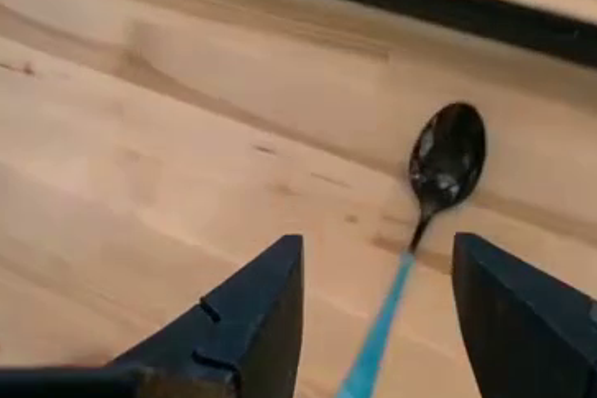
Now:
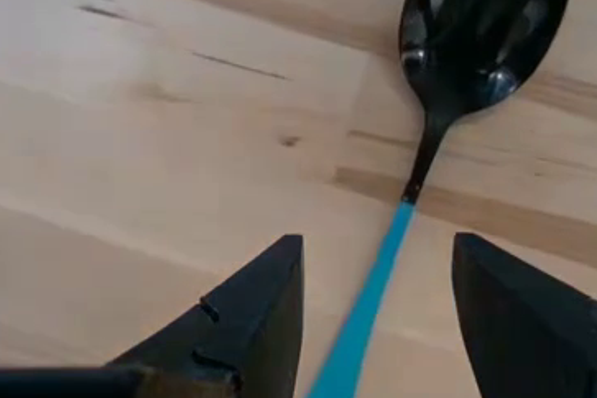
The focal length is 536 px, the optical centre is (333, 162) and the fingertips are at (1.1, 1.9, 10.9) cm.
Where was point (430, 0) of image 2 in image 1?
[419, 154]
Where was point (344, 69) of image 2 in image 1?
[380, 183]
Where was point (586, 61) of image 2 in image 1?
[503, 185]
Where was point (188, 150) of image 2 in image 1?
[297, 221]
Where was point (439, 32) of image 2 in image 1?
[425, 167]
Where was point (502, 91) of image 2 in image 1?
[457, 197]
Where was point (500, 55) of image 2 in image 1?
[454, 179]
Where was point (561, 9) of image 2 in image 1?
[482, 160]
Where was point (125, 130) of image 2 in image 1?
[267, 209]
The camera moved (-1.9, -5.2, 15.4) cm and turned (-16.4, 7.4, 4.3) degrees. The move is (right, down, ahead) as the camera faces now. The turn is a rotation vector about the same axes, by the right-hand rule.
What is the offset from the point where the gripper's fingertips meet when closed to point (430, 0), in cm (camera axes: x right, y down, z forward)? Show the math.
Same point in image 1: (419, 154)
Lens distortion: small
Without the rotation = (419, 154) rotated by (16.4, -7.4, -4.3) degrees = (344, -8)
Disparity in x = 344 − 430 = -86 px
Pixels from centre = 344 − 333 = 11 px
Depth = (focal length × move right − pixels from centre × move ahead) / disparity = (536 × (-1.9) − 11 × 15.4) / (-86) = (-1018.4 − 169.4) / (-86) = -1187.8 / (-86) = 13.8 cm
Right of the camera = (x − centre x) × depth / focal length = (430 − 333) × 13.8 / 536 = 2.5 cm
Down from the camera = (y − centre y) × depth / focal length = (0 − 162) × 13.8 / 536 = -4.2 cm
From the fingertips = (right, down, depth) − fingertips = (2.5, -4.2, 13.8) − (1.1, 1.9, 10.9) = (1.4, -6.1, 2.9) cm
Would closing now pinch that exact spot? no
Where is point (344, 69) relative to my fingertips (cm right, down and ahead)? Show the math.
Same point in image 1: (380, 183)
Lens distortion: small
Without the rotation = (380, 183) rotated by (16.4, -7.4, -4.3) degrees = (306, 26)
Disparity in y = 26 − 69 = -43 px
Pixels from centre = 26 − 162 = -136 px
Depth = (focal length × move down − pixels from centre × move ahead) / disparity = (536 × (-5.2) − (-136) × 15.4) / (-43) = (-2787.2 − (-2094.4)) / (-43) = -692.8 / (-43) = 16.1 cm
Right of the camera = (x − centre x) × depth / focal length = (344 − 333) × 16.1 / 536 = 0.3 cm
Down from the camera = (y − centre y) × depth / focal length = (69 − 162) × 16.1 / 536 = -2.8 cm
From the fingertips = (right, down, depth) − fingertips = (0.3, -2.8, 16.1) − (1.1, 1.9, 10.9) = (-0.8, -4.7, 5.2) cm
Would closing now pinch that exact spot? no
